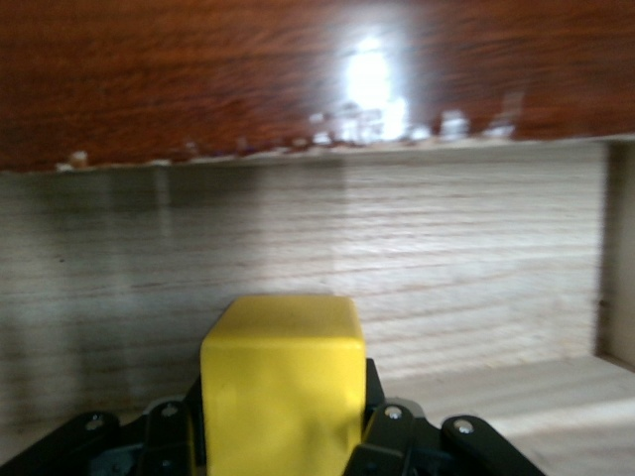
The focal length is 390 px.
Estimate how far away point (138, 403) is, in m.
0.17
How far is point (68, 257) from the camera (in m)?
0.16
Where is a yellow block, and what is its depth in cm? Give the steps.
Location: (283, 357)
Endpoints: (202, 385), (364, 385)
Apparent size = 364 − 202 = 162 px
Physical size ≈ 5.0 cm
Depth = focal length × physical size / apparent size = 390 × 5.0 / 162 = 12.0 cm
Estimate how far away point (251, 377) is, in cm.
11.9
